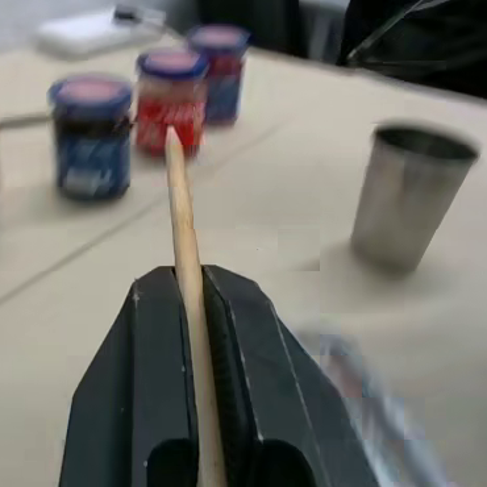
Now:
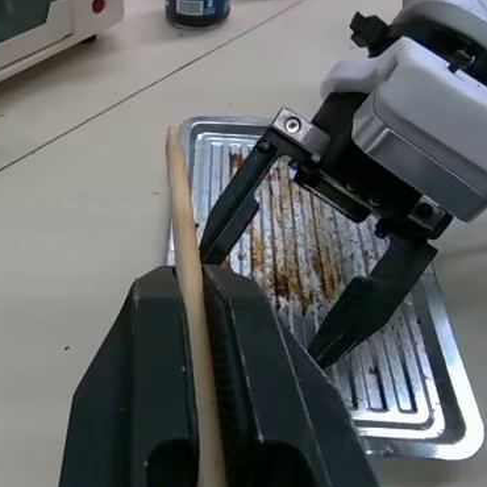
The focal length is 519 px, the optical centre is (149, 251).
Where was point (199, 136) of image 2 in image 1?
hidden
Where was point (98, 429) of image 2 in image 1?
on the gripper
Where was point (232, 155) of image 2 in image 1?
hidden
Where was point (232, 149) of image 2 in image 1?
hidden
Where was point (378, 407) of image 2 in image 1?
out of view
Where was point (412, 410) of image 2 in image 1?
out of view
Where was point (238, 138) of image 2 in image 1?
hidden
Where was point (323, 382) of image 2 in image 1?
on the gripper
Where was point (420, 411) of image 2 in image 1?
out of view
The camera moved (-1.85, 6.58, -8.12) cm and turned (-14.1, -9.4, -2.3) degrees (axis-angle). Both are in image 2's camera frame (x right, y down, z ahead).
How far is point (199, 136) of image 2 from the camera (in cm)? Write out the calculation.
In image 1: hidden, so can't triangulate
Depth by eye ≈ 34.6 cm
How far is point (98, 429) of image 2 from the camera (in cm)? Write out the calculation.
In image 1: it moves with the camera, so can't triangulate
Depth by eye ≈ 6.3 cm
